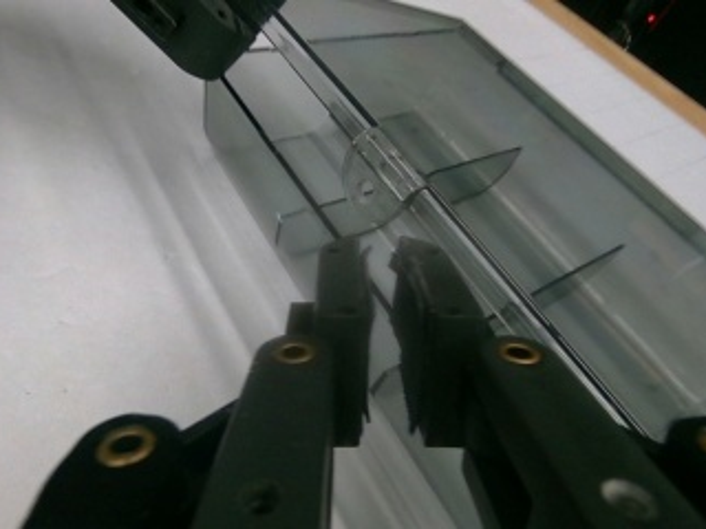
[request] Pick the nearer of the spot at (x=329, y=175) and the spot at (x=84, y=382).
[reply] That would be the spot at (x=84, y=382).
[request] Determine whether the spot at (x=135, y=358) is positioned at a distance of less than 0.08 m from the camera.
[reply] no
[request] What is the distance between the camera and the spot at (x=226, y=128)?
[reply] Somewhere near 0.169 m.
[request] For the spot at (x=58, y=42) and the spot at (x=400, y=437), whose distance to the camera is larger?
[reply] The farther one is the spot at (x=58, y=42).
